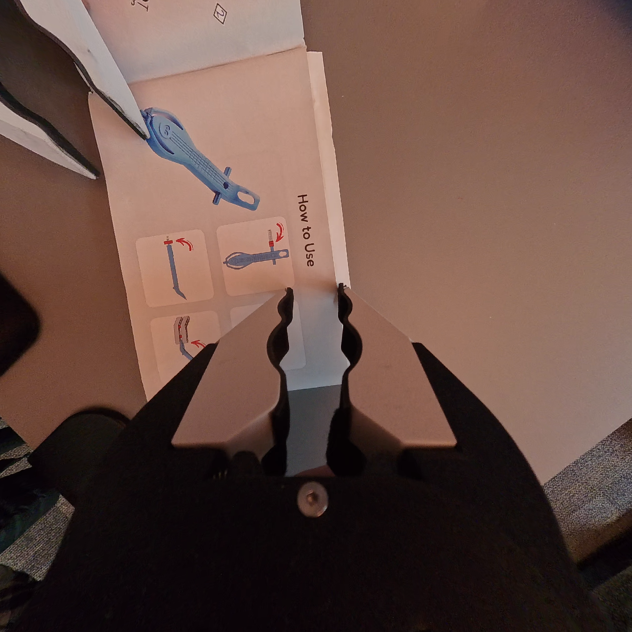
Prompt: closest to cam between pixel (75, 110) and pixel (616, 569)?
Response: Pixel (75, 110)

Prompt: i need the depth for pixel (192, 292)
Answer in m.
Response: Around 0.161 metres

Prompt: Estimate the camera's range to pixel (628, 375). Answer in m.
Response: Around 0.154 metres

